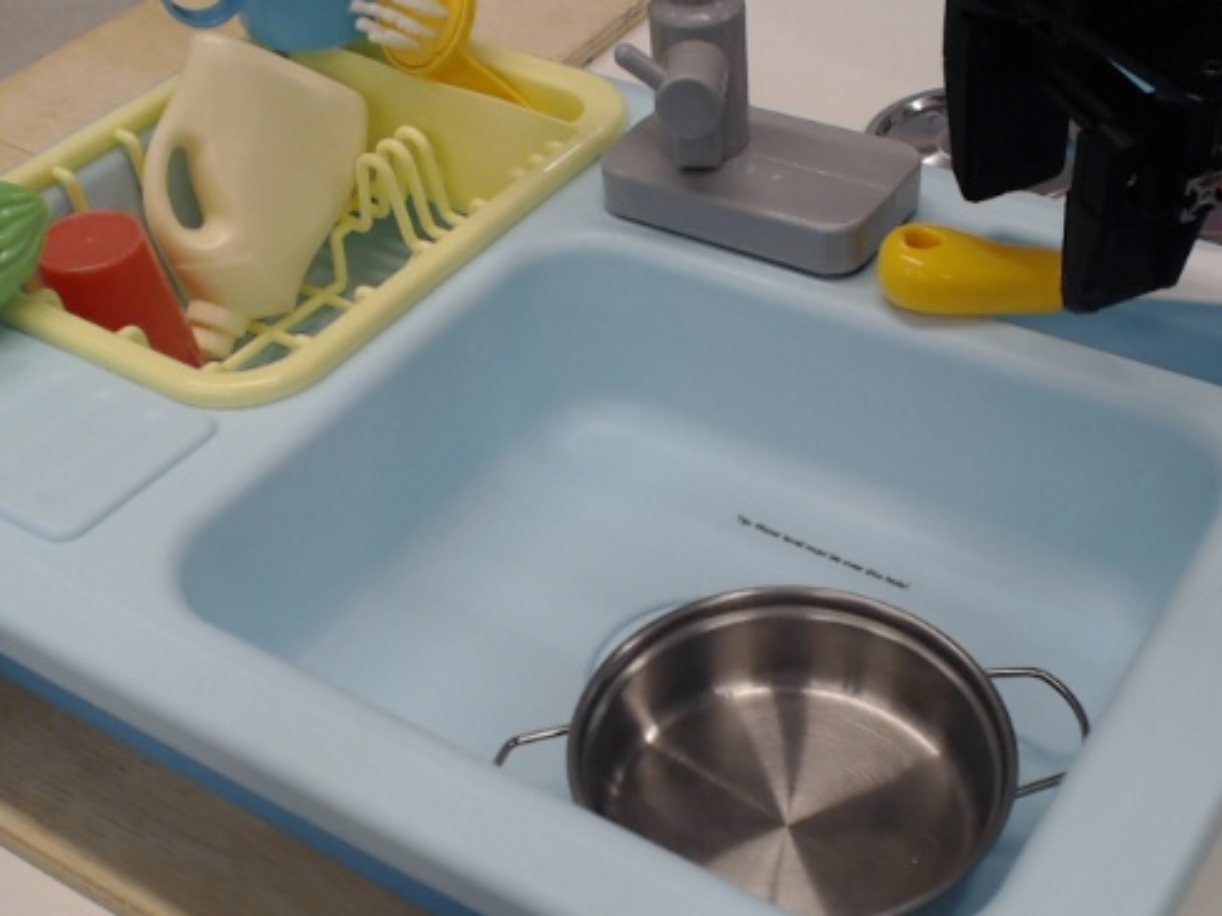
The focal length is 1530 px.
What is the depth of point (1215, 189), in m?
0.30
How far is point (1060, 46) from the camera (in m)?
0.34
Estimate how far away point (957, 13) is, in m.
0.35
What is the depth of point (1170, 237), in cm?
33.8
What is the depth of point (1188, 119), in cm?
29.5
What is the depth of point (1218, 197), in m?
0.31
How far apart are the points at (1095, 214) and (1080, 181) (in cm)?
0.8
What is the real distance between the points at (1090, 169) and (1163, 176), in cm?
1.5
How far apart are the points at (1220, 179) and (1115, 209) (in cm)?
2.1
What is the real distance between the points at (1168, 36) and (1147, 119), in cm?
1.6
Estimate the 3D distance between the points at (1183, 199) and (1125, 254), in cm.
3.5
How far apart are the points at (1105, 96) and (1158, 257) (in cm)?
3.9
